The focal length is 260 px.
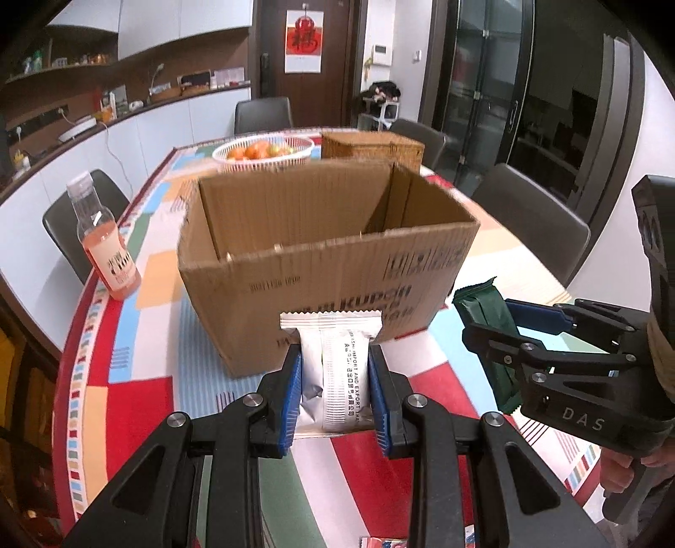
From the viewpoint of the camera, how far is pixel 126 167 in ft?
3.67

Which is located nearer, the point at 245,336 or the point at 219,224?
the point at 245,336

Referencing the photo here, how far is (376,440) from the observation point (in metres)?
0.20

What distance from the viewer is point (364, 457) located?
192mm

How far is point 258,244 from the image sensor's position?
0.977ft

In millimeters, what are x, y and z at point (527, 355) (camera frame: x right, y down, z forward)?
(93, 33, 96)

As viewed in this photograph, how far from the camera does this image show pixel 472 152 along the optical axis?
1.41m

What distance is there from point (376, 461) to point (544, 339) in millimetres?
297

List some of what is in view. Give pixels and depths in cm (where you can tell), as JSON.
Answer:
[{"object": "white snack pack", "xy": [337, 370], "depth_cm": 10.4}, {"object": "open cardboard box", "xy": [330, 236]}]

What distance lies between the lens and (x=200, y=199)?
223mm

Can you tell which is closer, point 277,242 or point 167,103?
point 277,242

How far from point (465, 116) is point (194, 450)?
199.4 centimetres

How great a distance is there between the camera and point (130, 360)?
0.23 m

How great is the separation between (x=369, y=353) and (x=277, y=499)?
0.555 feet

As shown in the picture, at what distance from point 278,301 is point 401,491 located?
0.633 feet

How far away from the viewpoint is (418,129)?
2.611 feet

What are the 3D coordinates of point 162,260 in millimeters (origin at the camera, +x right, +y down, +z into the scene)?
(-282, -43, 356)
